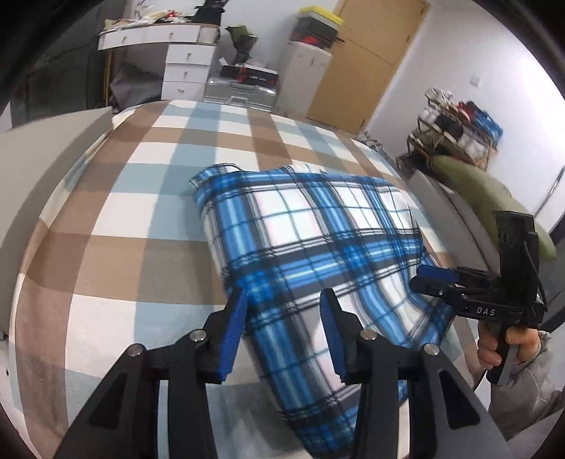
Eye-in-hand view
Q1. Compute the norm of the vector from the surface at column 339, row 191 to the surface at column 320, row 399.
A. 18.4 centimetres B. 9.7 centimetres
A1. A

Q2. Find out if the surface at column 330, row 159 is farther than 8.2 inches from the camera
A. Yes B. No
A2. A

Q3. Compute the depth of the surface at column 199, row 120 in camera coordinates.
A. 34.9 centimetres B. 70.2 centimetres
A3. A

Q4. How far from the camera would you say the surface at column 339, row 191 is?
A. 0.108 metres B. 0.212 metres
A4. B

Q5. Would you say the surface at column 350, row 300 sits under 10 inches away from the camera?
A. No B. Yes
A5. B

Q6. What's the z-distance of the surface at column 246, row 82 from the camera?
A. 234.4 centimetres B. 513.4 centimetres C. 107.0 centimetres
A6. C

